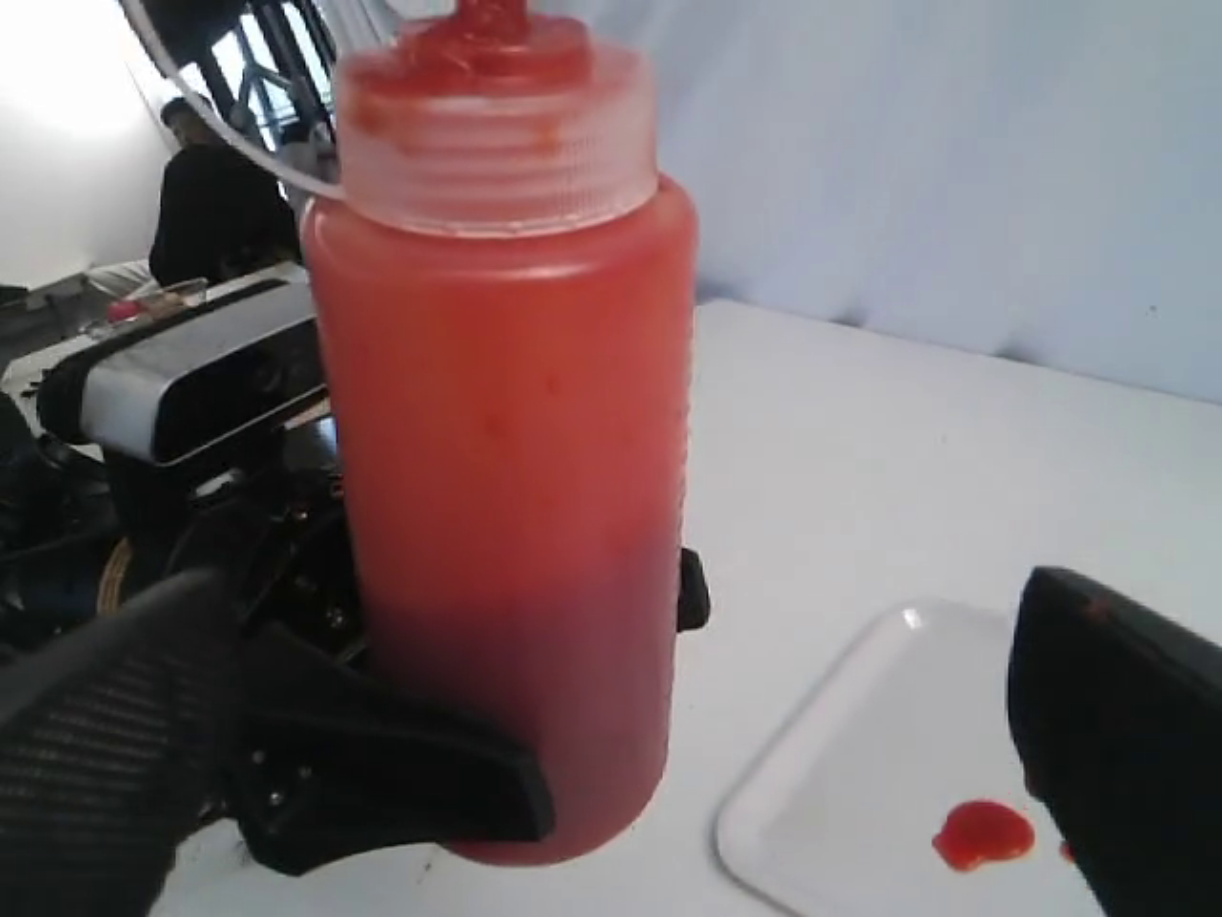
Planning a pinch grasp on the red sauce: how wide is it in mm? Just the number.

26

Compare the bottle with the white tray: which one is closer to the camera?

bottle

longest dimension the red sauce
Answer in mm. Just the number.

41

